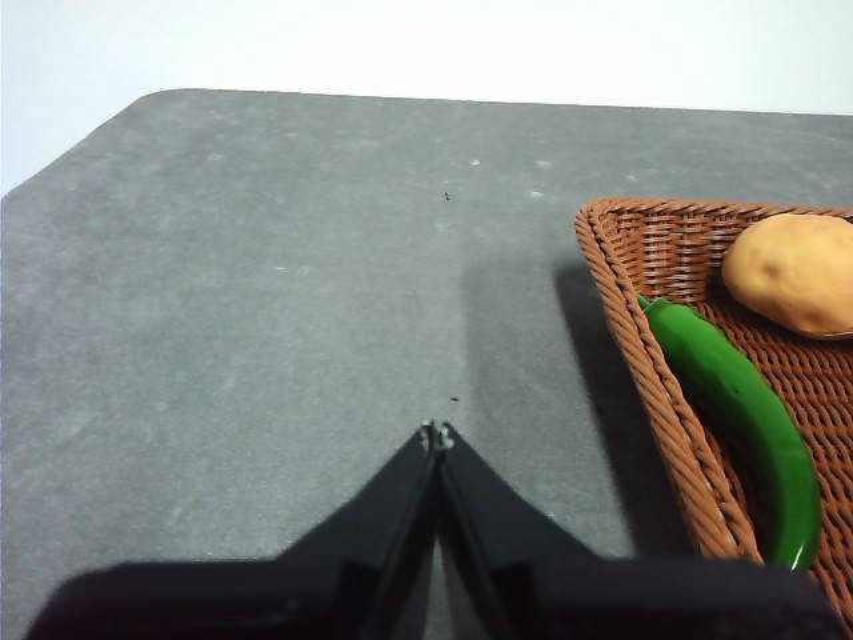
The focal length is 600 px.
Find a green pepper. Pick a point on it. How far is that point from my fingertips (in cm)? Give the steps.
Where the fingertips would meet: at (436, 443), depth: about 13.3 cm
Green pepper: at (741, 415), depth: about 25.4 cm
Forward = object depth - fingertip depth = 25.4 - 13.3 = 12.1 cm
Right of the fingertips: about 12.8 cm
Down from the fingertips: about 1.3 cm
Total distance = sqrt(forward^2 + right^2 + down^2) = sqrt(12.1^2 + 12.8^2 + 1.3^2) = 17.7 cm
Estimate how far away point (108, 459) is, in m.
0.266
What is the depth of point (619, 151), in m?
0.606
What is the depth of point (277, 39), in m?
0.684
